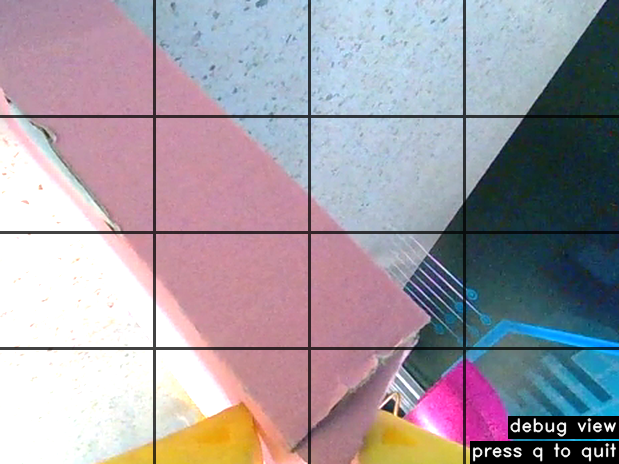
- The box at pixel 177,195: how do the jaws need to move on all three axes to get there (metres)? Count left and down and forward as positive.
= +0.022, -0.040, +0.017
